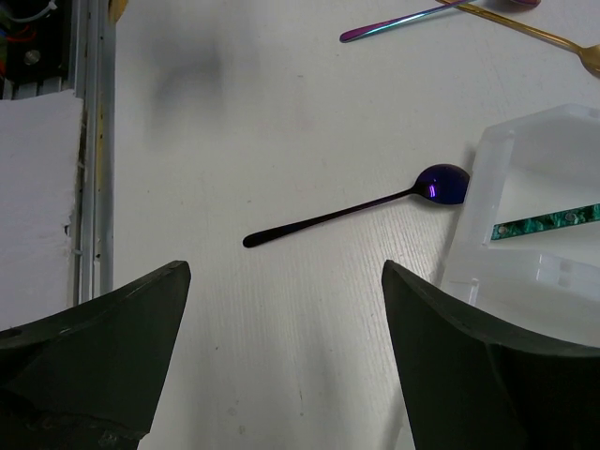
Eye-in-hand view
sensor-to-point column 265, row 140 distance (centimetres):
35.9
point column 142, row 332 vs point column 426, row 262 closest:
point column 142, row 332
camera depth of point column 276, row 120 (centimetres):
36.4
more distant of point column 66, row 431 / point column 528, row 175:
point column 528, row 175
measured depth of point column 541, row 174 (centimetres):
31.0
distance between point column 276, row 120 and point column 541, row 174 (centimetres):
24.4
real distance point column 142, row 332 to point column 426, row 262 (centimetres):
24.9
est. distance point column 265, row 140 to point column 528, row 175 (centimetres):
23.8
